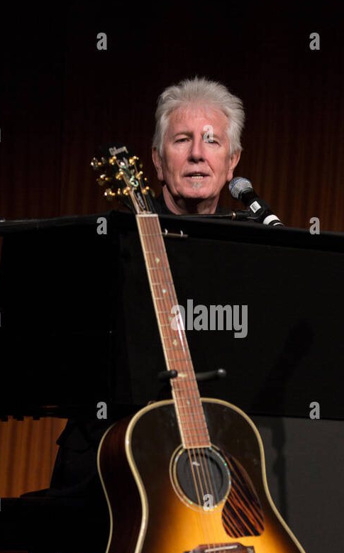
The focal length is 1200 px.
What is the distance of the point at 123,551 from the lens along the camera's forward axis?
7.06ft

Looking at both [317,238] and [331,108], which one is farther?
[331,108]

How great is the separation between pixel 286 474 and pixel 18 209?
2581 millimetres

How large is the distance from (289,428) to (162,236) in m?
0.49

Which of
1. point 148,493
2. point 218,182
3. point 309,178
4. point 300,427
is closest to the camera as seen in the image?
point 148,493

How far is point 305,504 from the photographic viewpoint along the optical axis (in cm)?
251

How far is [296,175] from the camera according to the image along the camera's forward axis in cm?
470

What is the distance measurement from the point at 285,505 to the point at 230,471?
29cm

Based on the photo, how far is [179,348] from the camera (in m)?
2.34

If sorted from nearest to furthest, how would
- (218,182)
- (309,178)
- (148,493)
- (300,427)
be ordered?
(148,493) → (300,427) → (218,182) → (309,178)

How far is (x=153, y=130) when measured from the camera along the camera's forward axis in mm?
4824

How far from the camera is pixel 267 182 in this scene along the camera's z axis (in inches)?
185

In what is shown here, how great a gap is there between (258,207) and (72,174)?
215cm

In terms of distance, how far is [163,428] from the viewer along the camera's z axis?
2238mm

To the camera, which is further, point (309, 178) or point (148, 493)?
point (309, 178)

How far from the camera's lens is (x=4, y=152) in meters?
4.88

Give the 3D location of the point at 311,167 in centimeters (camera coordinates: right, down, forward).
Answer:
(54, -42, 469)

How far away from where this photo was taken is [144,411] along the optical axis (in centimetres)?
223

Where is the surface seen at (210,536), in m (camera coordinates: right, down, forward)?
(0.07, 0.47, 2.15)

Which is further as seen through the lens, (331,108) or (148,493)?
(331,108)

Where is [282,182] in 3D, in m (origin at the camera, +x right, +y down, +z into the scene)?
(0.43, -0.37, 4.70)

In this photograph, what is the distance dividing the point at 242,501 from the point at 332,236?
63 centimetres

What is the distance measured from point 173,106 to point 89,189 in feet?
4.99
